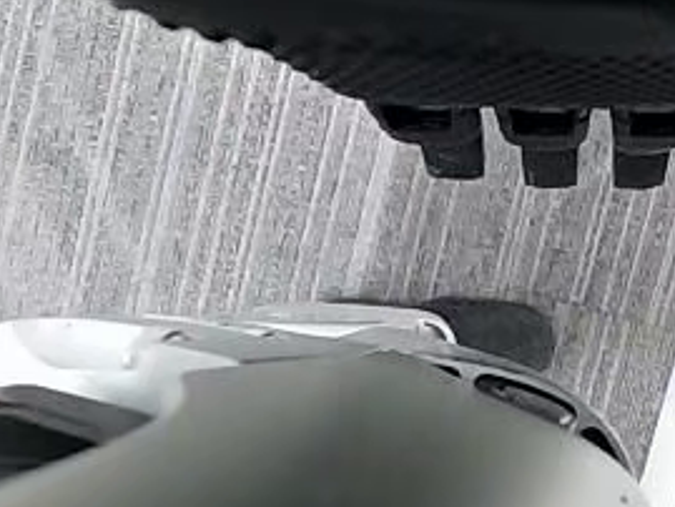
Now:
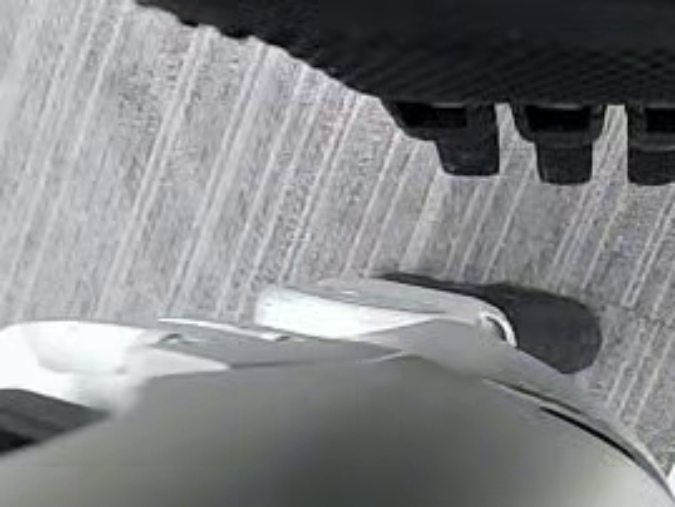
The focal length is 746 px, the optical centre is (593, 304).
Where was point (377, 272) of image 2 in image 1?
[321, 298]
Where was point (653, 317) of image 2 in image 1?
[604, 308]
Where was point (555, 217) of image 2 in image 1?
[497, 223]
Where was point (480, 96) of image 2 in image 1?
on the gripper
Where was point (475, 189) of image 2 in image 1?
[407, 205]
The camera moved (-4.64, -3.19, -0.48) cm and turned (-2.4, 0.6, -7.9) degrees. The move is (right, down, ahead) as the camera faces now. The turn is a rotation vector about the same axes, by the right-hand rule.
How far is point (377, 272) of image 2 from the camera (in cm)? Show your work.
Match in image 1: (321, 298)
Lens distortion: small
Corrected for the turn = (321, 298) rotated by (2.4, -0.6, 7.9) degrees = (317, 229)
Shift in x = 317 - 377 = -60 px
Pixels from centre = 317 - 593 = -276 px
Depth = (focal length * move right - pixels from centre * move ahead) / shift = (746 * (-4.64) - (-276) * (-0.48)) / (-60) = (-3461.44 - 132.48) / (-60) = -3593.92 / (-60) = 59.9 cm
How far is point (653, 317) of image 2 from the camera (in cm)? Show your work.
Match in image 1: (604, 308)
Lens distortion: small
Corrected for the turn = (604, 308) rotated by (2.4, -0.6, 7.9) degrees = (598, 278)
Shift in x = 598 - 653 = -55 px
Pixels from centre = 598 - 593 = 5 px
Depth = (focal length * move right - pixels from centre * move ahead) / shift = (746 * (-4.64) - 5 * (-0.48)) / (-55) = (-3461.44 - (-2.4)) / (-55) = -3459.04 / (-55) = 62.9 cm
